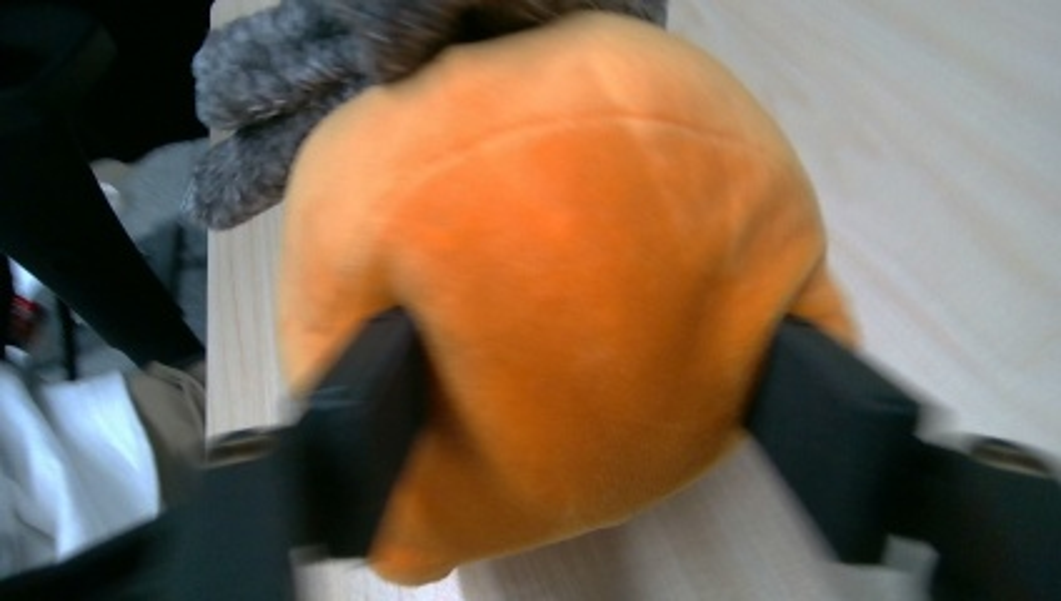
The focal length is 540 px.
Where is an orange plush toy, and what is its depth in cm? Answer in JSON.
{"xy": [551, 194], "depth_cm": 7.4}
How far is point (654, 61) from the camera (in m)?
0.08
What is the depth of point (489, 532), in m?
0.09
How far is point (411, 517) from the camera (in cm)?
8.7
